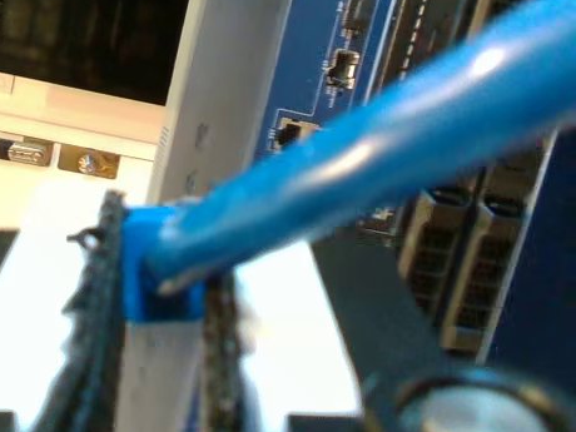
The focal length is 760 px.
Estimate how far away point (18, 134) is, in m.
2.519
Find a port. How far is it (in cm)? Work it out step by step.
Location: (341, 75)
Edge pixels: (338, 88), (347, 49)
Size in the image = √((347 − 338)² + (88 − 49)²) = 40 px
Actual size ≈ 1.7 cm
Depth = focal length × actual size ÷ size in the image = 760 × 1.7 ÷ 40 = 32.3 cm
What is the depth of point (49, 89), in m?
2.504
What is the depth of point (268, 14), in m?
0.352
